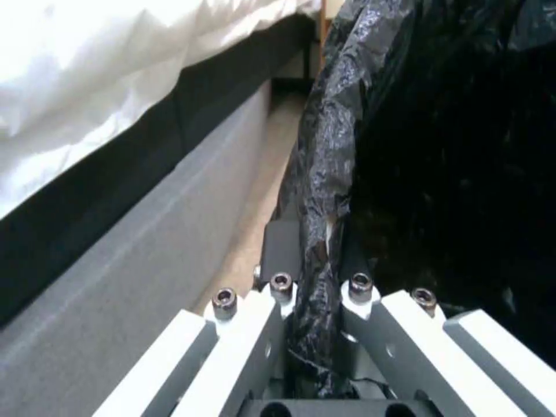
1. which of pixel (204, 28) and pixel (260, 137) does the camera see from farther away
pixel (260, 137)
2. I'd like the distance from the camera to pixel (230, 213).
about 61.0 cm
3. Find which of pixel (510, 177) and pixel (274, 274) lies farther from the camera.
pixel (510, 177)
